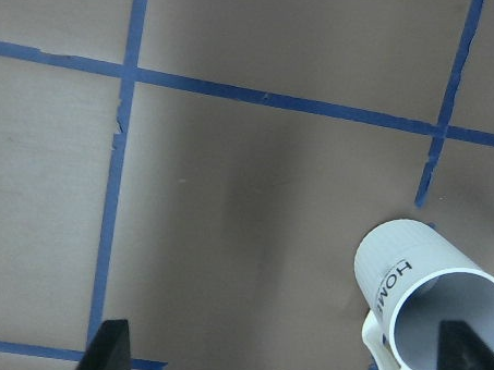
which way to nudge the arm for the cup located at (418, 283), left or right
Right.
